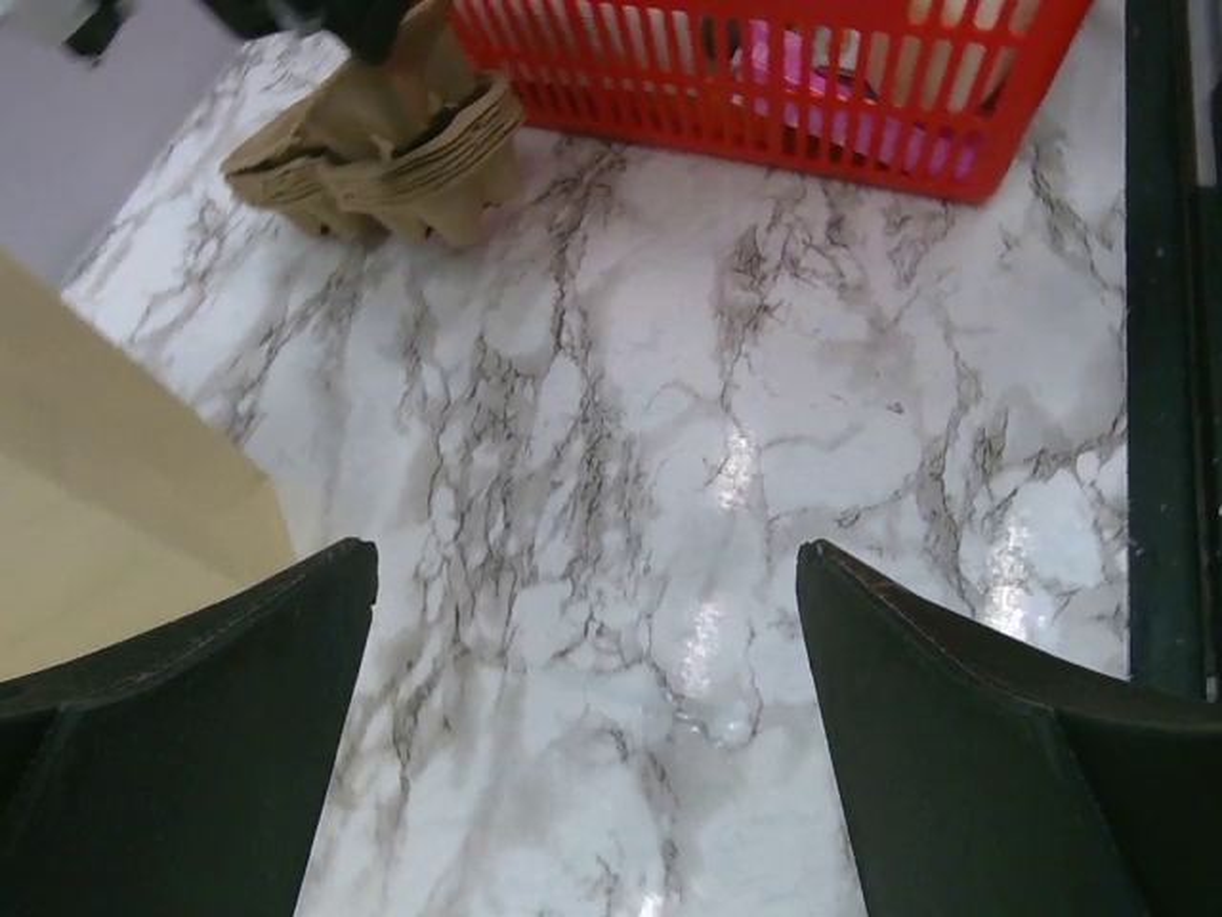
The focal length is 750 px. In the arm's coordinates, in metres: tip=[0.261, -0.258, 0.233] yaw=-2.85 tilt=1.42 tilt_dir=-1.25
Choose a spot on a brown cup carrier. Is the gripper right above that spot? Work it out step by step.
Brown cup carrier: at (401, 148)
Where the gripper would land: (697, 755)
Offset right in the image ≈ -0.128 m
Offset up in the image ≈ 0.288 m
Image right, in the arm's axes = (cos(yaw), sin(yaw)) = (cos(-2.85), sin(-2.85)) = (-0.958, -0.287)
Image up, in the arm's axes = (-sin(yaw), cos(yaw)) = (0.287, -0.958)
Move = offset right * image right + offset up * image up = -0.128 * (-0.958, -0.287) + 0.288 * (0.287, -0.958) = (0.205, -0.239) m
Target = tip + move = (0.261, -0.258) + (0.205, -0.239) = (0.466, -0.497) m
Length of the move = sqrt(0.205^2 + (-0.239)^2) = 0.315 m
Lined up (within 0.02 m)? 0.315 >= 0.02, so no
